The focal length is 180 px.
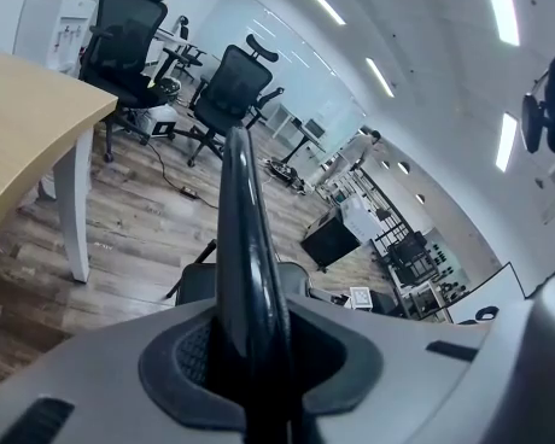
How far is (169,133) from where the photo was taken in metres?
1.397

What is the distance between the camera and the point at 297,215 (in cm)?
234.9

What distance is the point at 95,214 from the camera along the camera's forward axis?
2.159ft

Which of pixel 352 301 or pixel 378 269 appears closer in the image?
pixel 352 301

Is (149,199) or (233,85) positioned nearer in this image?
(149,199)

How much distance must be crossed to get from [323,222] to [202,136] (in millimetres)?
1480

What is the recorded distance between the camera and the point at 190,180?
1324 millimetres

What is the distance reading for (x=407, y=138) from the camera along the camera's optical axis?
430.6cm

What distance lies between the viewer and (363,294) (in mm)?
517

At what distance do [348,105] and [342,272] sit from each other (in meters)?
5.055

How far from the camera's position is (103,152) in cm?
83.5

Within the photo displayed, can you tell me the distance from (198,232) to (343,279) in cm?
179.4

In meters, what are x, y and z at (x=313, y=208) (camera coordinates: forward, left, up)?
(2.925, -0.577, 0.222)

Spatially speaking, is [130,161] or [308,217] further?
[308,217]

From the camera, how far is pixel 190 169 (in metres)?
1.391

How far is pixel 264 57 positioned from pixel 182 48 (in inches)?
61.95

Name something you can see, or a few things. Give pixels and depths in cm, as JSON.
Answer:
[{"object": "backrest", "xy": [232, 74], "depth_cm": 135.9}]

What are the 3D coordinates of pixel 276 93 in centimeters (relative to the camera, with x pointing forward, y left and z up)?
(388.6, -5.3, 317.5)
